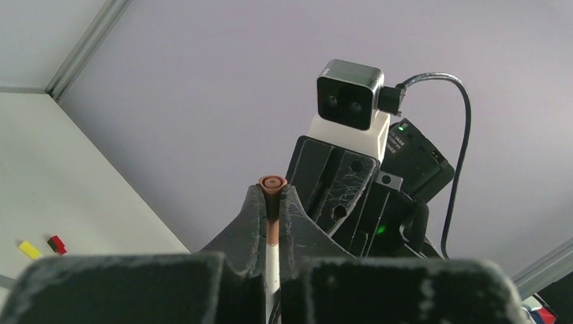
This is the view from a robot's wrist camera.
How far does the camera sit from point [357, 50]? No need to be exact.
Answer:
69 cm
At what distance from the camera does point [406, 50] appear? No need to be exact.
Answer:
67 cm
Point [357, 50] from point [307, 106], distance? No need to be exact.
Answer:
15 cm
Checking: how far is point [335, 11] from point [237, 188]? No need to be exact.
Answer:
44 cm
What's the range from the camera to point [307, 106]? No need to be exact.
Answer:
73 cm
